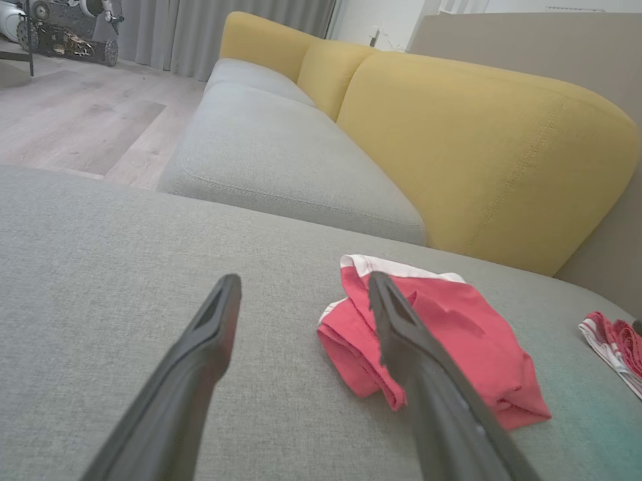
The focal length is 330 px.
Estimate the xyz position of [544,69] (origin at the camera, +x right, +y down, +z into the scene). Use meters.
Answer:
(0.643, -0.494, 0.970)

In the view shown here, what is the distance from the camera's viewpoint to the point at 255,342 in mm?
234

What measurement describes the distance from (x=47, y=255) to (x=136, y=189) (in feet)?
0.588

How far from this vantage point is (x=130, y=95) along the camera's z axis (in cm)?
206.4

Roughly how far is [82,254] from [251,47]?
108.58 inches

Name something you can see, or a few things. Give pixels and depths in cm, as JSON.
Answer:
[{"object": "crumpled red garment", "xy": [470, 341], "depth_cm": 24.4}, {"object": "grey cushion", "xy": [42, 268], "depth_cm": 23.0}]

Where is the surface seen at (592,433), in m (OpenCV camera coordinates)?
(0.228, 0.163, 0.268)

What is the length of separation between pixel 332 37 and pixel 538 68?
2.525 metres

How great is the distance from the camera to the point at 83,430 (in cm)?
15.3

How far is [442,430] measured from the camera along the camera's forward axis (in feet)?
0.199

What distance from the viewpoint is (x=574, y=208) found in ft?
2.230

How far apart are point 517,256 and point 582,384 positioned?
0.452 m

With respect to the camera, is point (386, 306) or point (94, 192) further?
point (94, 192)

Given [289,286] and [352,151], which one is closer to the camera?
[289,286]

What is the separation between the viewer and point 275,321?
25.7 centimetres

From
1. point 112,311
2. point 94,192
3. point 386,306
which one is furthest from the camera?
point 94,192

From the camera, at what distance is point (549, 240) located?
0.719 metres

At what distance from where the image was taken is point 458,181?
74.0 cm
